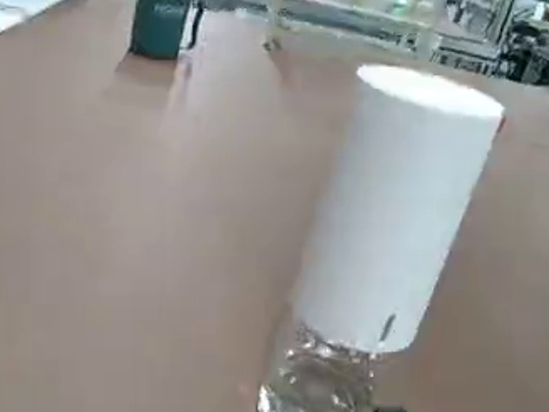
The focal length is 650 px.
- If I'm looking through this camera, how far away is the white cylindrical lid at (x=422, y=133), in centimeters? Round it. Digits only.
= 24
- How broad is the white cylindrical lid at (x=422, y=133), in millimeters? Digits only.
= 54
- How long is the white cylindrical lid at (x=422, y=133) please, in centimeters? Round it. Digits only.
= 12
